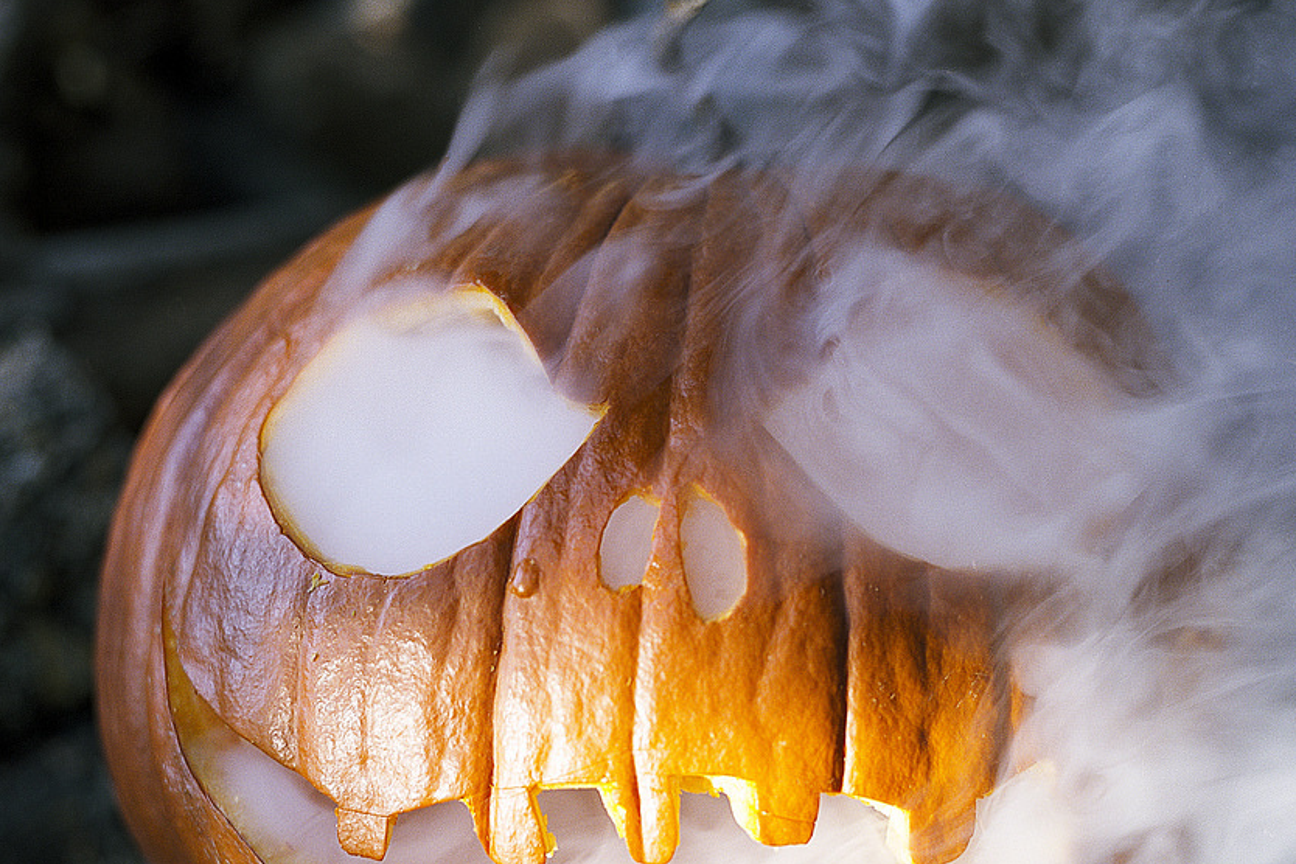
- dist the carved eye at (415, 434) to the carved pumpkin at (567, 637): 6.8 centimetres
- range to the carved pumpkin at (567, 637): 41.5 centimetres
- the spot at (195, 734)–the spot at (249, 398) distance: 8.9 centimetres
